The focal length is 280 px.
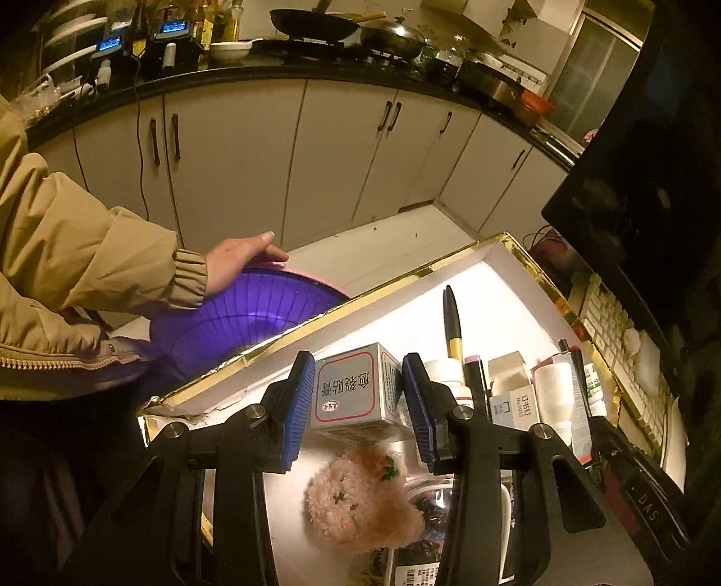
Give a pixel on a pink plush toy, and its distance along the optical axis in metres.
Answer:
(358, 501), 0.090 metres

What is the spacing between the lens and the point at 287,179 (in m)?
0.832

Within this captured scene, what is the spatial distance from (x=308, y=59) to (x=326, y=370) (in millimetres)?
899

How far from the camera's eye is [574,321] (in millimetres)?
219

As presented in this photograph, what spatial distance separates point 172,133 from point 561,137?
2.169m

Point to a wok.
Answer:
(315,25)

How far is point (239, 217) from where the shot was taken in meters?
0.820

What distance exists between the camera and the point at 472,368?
166mm

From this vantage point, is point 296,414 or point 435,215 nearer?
point 296,414

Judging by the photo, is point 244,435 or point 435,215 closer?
point 244,435

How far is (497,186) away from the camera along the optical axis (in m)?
1.370

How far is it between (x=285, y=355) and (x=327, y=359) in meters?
0.030

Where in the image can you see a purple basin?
(238,315)

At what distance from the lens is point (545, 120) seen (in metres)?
1.333

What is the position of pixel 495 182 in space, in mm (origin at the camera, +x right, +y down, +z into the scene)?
(791, -653, 1362)

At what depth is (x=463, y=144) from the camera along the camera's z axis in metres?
1.343

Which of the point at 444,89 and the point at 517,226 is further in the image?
the point at 517,226

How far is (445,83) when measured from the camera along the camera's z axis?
43.70 inches

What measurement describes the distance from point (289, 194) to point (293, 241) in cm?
25.0

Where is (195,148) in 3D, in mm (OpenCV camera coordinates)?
(-401, -366, 532)
